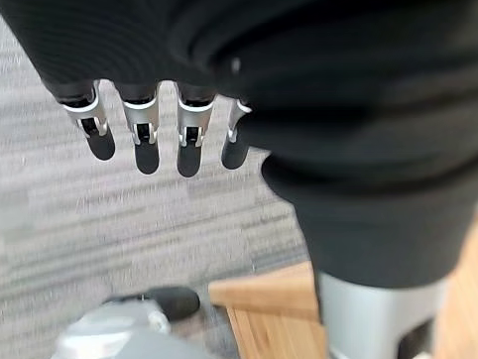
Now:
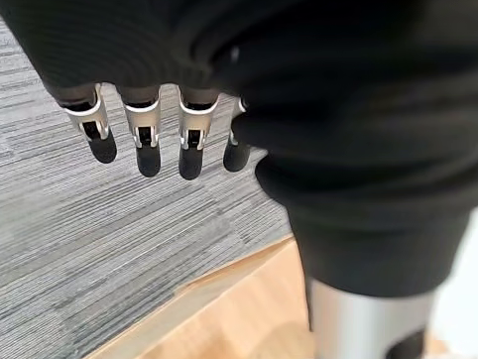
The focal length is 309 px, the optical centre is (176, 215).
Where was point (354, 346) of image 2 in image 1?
on the gripper
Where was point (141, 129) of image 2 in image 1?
on the gripper
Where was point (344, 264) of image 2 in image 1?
on the gripper
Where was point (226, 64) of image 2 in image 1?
on the gripper
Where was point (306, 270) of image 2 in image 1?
on the gripper
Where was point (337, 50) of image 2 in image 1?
on the gripper
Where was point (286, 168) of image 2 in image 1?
on the gripper
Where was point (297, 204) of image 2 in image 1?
on the gripper
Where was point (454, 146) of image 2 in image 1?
on the gripper
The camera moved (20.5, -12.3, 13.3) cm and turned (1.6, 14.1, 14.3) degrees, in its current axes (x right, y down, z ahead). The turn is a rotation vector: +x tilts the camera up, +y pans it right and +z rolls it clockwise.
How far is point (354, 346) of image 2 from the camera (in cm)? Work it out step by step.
In image 1: it moves with the camera, so can't triangulate
Depth by eye ≈ 7.2 cm
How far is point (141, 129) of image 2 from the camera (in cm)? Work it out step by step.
In image 1: it moves with the camera, so can't triangulate
Depth by eye ≈ 17.1 cm
